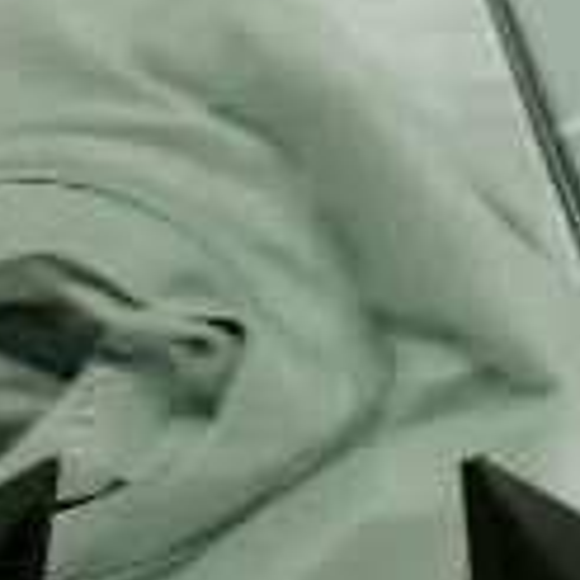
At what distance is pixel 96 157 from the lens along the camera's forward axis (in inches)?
13.57

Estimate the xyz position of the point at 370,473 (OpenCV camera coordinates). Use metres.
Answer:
(0.025, 0.057, 0.339)

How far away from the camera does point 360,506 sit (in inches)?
13.19

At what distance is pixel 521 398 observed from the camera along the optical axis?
34.6cm

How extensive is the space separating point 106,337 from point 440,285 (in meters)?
0.106

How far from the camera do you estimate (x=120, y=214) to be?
0.341m

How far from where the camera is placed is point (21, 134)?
0.345 meters

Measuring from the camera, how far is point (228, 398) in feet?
1.094

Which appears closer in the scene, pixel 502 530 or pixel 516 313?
pixel 502 530

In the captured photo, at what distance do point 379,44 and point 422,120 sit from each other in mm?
30

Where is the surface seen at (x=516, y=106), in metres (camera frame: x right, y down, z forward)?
(0.075, -0.061, 0.360)

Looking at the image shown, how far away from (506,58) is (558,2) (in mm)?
27

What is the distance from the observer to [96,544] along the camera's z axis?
0.323 meters

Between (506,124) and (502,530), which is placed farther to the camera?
(506,124)

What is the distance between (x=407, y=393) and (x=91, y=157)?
0.414ft

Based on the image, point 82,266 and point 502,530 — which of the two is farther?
point 82,266

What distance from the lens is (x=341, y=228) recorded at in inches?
13.85

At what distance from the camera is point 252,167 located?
35.3 cm

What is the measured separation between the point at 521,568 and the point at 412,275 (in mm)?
183

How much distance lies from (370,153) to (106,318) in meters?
0.099

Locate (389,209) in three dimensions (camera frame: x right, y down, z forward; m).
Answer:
(0.032, -0.026, 0.346)
